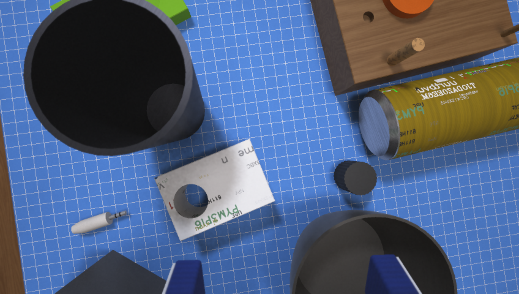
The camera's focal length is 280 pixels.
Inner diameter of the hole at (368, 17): 0.8 cm
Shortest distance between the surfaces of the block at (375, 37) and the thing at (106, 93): 10.3 cm
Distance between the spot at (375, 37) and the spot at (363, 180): 10.2 cm
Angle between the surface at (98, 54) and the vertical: 6°
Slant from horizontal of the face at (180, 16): 89°
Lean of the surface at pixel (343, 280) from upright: 90°
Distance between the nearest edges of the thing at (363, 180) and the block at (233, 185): 5.4 cm
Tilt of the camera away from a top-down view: 3°
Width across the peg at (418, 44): 0.8 cm
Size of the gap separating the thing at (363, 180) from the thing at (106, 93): 11.3 cm
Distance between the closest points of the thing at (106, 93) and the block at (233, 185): 1.7 cm
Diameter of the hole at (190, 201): 2.3 cm
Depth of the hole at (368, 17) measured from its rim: 0.6 cm
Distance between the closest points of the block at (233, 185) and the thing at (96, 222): 4.0 cm
